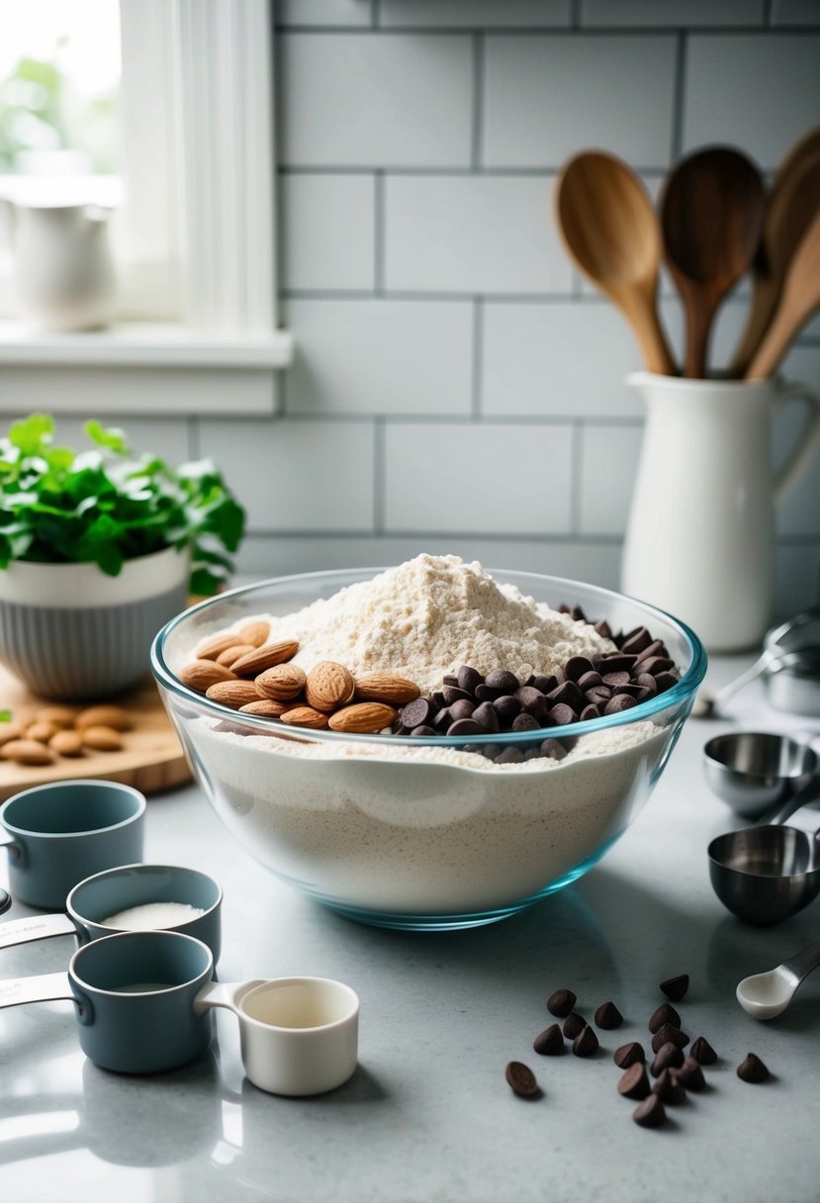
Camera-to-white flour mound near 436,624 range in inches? About 33.5 inches from the camera.
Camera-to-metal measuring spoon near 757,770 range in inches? About 39.6 inches from the camera.
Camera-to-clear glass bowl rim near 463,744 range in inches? About 29.8 inches from the camera.
